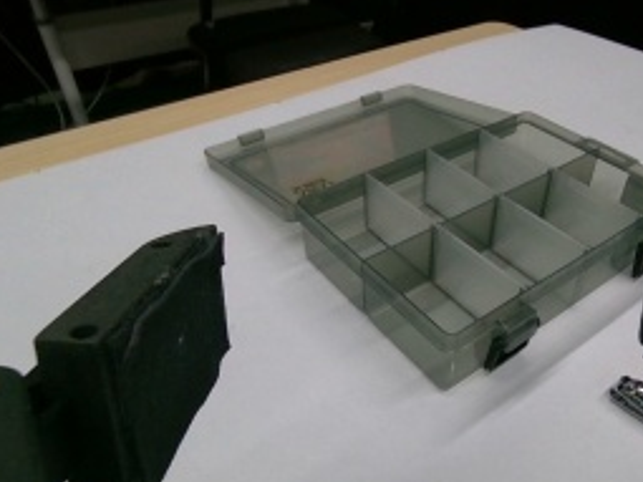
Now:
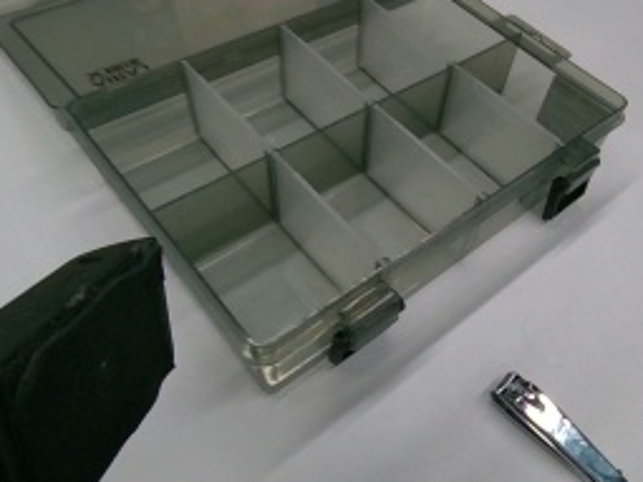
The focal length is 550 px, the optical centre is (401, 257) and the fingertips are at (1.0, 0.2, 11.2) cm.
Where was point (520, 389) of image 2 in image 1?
[633, 386]
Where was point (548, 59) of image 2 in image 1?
[622, 164]
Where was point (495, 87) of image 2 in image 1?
[585, 182]
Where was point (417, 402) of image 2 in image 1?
[554, 398]
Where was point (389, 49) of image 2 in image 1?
[501, 164]
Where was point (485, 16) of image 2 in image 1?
[569, 139]
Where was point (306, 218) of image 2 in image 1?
[460, 272]
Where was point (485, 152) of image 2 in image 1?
[581, 231]
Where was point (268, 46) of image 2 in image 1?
[416, 165]
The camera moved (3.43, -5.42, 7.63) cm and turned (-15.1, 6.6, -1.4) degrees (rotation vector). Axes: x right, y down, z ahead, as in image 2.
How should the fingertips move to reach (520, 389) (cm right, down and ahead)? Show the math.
In image 1: (633, 386)
Lens distortion: small
With the camera's turn undone = (633, 386) rotated by (15.1, -6.6, 1.4) degrees = (555, 241)
Shift in y = 241 - 389 = -148 px
Pixels from centre = 241 - 257 = -16 px
Depth = (focal length · move down - pixels from centre · move ahead) / shift = (550 · (-5.42) - (-16) · 7.63) / (-148) = (-2981 - (-122.08)) / (-148) = -2858.92 / (-148) = 19.3 cm
Right of the camera = (x - centre x) · depth / focal length = (520 - 401) · 19.3 / 550 = 4.2 cm
Down from the camera = (y - centre y) · depth / focal length = (389 - 257) · 19.3 / 550 = 4.6 cm
From the fingertips = (right, down, depth) - fingertips = (4.2, 4.6, 19.3) - (1.0, 0.2, 11.2) = (3.2, 4.4, 8.1) cm
Between the fingers? no
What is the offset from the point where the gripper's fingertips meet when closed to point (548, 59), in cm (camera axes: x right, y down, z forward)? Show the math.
In image 1: (622, 164)
Lens distortion: small
With the camera's turn undone = (622, 164) rotated by (15.1, -6.6, 1.4) degrees = (570, 16)
Shift in y = 16 - 59 = -43 px
Pixels from centre = 16 - 257 = -241 px
Depth = (focal length · move down - pixels from centre · move ahead) / shift = (550 · (-5.42) - (-241) · 7.63) / (-43) = (-2981 - (-1838.83)) / (-43) = -1142.17 / (-43) = 26.6 cm
Right of the camera = (x - centre x) · depth / focal length = (548 - 401) · 26.6 / 550 = 7.1 cm
Down from the camera = (y - centre y) · depth / focal length = (59 - 257) · 26.6 / 550 = -9.6 cm
From the fingertips = (right, down, depth) - fingertips = (7.1, -9.6, 26.6) - (1.0, 0.2, 11.2) = (6.1, -9.8, 15.4) cm
Between the fingers? no
